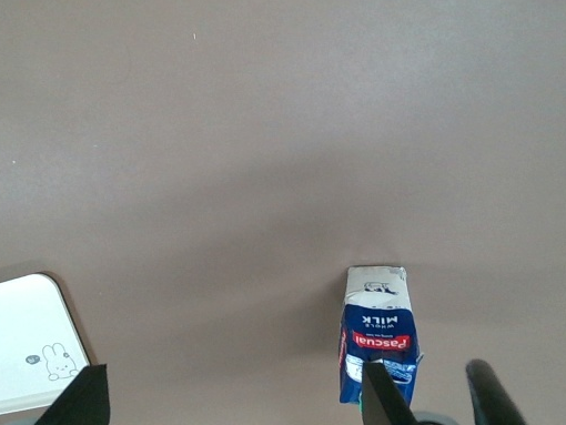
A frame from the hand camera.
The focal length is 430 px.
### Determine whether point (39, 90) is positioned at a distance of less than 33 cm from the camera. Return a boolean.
false

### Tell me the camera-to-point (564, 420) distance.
59.2 cm

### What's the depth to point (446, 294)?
57.3 cm

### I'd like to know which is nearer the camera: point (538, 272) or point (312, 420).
point (538, 272)

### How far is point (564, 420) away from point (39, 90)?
84.7 cm

